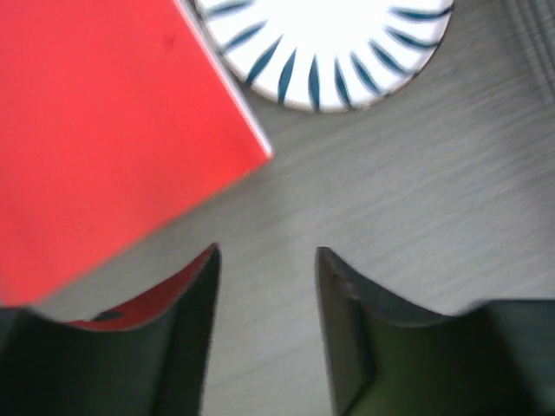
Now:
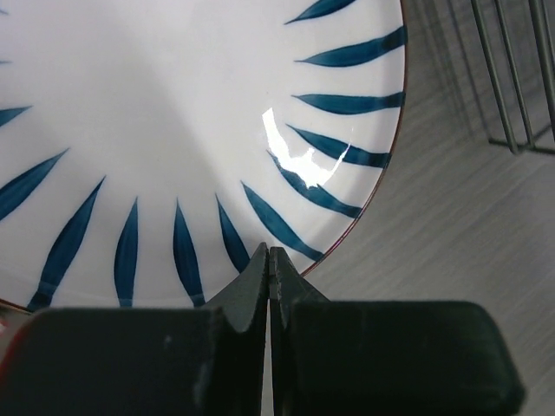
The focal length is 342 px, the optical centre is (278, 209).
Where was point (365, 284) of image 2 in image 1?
[455, 196]
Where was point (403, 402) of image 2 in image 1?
on the gripper
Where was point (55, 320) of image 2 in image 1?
on the gripper
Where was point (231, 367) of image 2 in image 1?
on the gripper
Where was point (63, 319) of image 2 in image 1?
on the gripper
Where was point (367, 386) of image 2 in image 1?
on the gripper
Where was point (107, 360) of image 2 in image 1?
on the gripper
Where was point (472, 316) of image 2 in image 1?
on the gripper
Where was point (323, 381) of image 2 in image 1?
on the gripper
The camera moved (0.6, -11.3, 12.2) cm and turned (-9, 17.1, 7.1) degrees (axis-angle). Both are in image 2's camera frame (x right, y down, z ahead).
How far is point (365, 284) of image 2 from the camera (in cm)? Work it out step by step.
Same point in image 1: (455, 196)
Lens distortion: small
With the camera's turn undone = (455, 196) rotated by (9, -17.1, -7.1) degrees = (337, 131)
Parallax in y = 131 − 284 = -153 px
Pixels from centre = 131 − 209 = -78 px
Depth = (focal length × move down − pixels from centre × move ahead) ÷ parallax = (342 × (-11.3) − (-78) × 12.2) ÷ (-153) = (-3864.6 − (-951.6)) ÷ (-153) = -2913 ÷ (-153) = 19.0 cm
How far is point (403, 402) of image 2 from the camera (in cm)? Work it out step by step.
Same point in image 1: it moves with the camera, so can't triangulate
Depth by eye ≈ 2.9 cm
